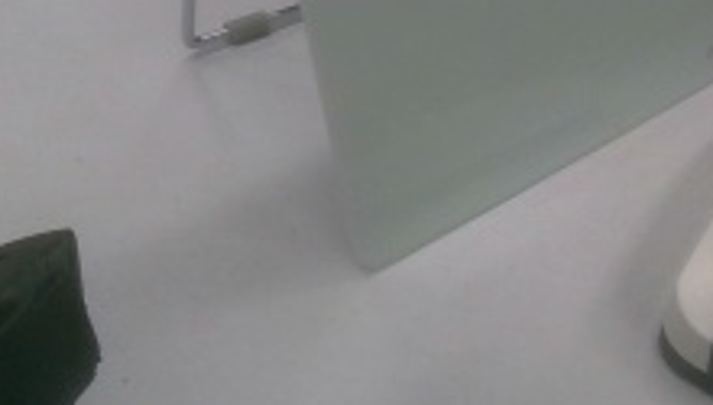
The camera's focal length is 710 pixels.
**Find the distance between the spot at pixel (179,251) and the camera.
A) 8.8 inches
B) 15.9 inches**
A) 8.8 inches

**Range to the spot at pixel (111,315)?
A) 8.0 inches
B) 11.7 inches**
A) 8.0 inches

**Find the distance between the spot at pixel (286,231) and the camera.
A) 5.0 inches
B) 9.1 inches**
B) 9.1 inches

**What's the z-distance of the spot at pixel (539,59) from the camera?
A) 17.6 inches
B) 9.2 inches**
B) 9.2 inches

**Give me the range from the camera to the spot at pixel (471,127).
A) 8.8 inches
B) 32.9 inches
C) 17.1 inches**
A) 8.8 inches

